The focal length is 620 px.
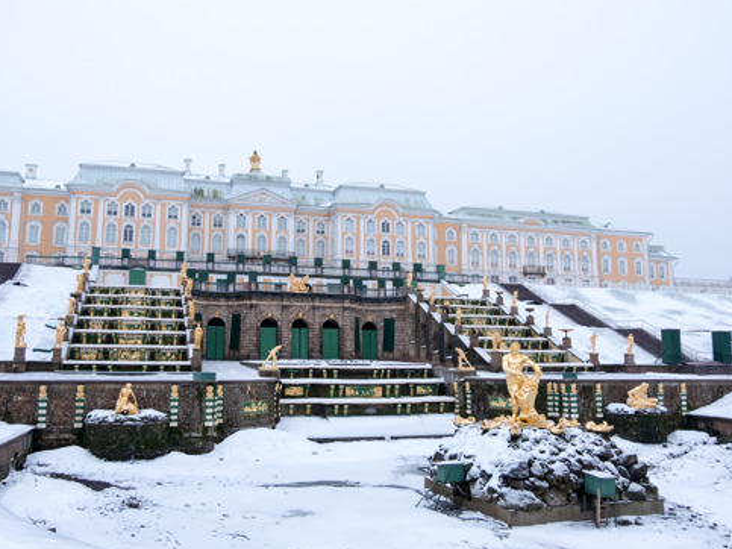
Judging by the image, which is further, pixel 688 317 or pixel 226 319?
pixel 688 317

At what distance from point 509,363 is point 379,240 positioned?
50.6 m

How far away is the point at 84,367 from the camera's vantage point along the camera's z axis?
948 inches

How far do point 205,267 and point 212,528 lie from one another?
33303 millimetres

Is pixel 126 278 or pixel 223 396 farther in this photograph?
pixel 126 278

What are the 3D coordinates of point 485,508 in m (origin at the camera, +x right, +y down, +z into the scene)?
(2.70, 5.31, 14.30)

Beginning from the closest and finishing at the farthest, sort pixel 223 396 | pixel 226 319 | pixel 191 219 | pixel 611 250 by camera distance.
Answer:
1. pixel 223 396
2. pixel 226 319
3. pixel 191 219
4. pixel 611 250

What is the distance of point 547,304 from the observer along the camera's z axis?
144 feet

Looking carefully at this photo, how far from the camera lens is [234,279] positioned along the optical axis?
116 ft

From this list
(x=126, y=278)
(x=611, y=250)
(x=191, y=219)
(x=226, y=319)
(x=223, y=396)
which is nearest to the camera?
(x=223, y=396)

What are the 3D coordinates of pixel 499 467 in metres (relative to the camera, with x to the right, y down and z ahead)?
(3.07, 4.46, 14.58)

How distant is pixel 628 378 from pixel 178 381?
61.0ft

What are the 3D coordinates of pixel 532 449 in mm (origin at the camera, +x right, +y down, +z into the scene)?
(3892, 4102, 14841)

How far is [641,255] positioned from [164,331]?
6596cm

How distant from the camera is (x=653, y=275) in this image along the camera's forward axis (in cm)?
8151

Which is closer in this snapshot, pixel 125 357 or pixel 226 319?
pixel 125 357

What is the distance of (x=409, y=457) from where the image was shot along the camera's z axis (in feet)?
65.7

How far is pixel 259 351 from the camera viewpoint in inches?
1341

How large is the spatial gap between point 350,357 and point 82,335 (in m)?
14.9

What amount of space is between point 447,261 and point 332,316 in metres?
36.7

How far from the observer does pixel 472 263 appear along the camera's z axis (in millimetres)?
71284

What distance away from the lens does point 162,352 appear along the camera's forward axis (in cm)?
2629

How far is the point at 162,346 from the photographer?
86.0ft
